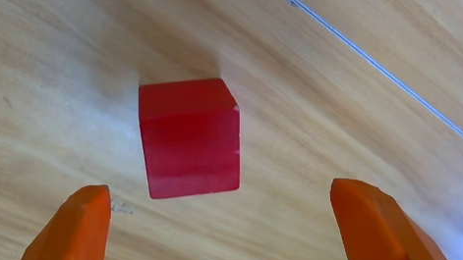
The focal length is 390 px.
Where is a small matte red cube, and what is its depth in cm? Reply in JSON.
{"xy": [190, 118], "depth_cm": 15.2}
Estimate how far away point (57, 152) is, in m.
0.196
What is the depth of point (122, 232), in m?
0.228
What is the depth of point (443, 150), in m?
0.228
